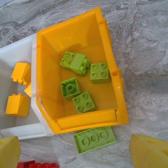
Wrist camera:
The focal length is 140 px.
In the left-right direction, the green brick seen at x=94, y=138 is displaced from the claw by 1.4 in to the right.
